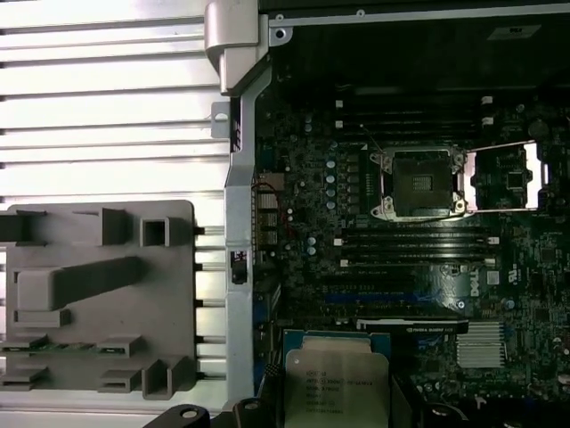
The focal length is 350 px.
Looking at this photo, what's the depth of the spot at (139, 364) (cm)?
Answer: 37.9 cm.
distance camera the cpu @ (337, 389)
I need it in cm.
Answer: 13.0 cm.
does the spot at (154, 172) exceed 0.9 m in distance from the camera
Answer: Nope.
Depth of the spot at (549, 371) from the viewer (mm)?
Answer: 337 mm.
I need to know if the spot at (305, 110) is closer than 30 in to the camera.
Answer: Yep.
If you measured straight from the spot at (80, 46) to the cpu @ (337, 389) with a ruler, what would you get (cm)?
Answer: 45.9 cm.
